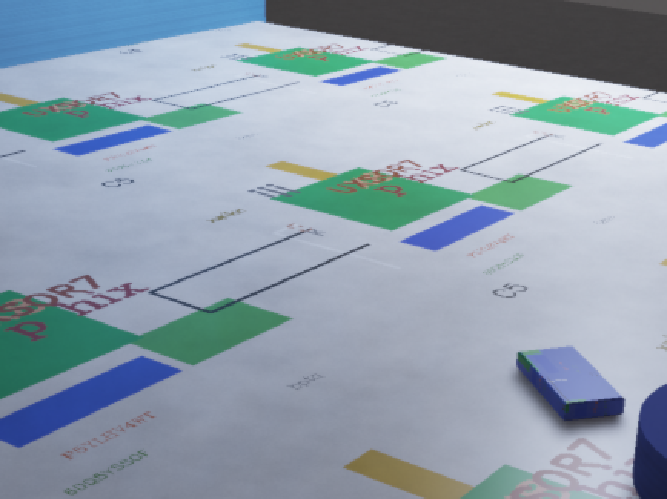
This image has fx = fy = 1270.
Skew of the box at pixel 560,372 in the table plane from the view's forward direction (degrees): 14
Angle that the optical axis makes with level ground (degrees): 20
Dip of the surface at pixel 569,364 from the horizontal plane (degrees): 0
